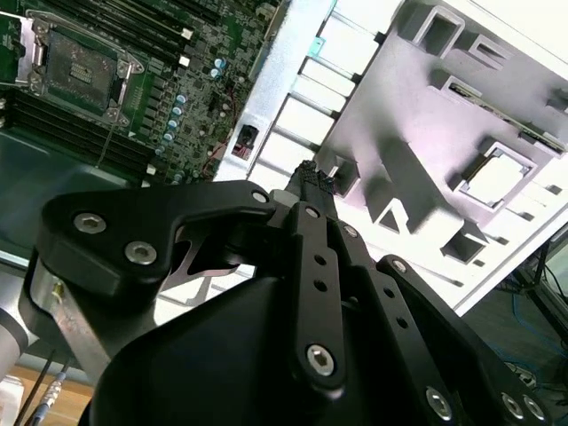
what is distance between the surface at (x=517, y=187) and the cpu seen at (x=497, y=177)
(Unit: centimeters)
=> Best guess: 4.2cm.
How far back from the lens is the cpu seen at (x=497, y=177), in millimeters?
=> 359mm.
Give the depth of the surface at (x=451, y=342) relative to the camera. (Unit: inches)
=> Maybe 3.7in.
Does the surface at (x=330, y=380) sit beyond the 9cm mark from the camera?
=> No.
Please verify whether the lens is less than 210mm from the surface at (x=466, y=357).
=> Yes.
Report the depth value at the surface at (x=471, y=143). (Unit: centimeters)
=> 35.7cm, roughly.
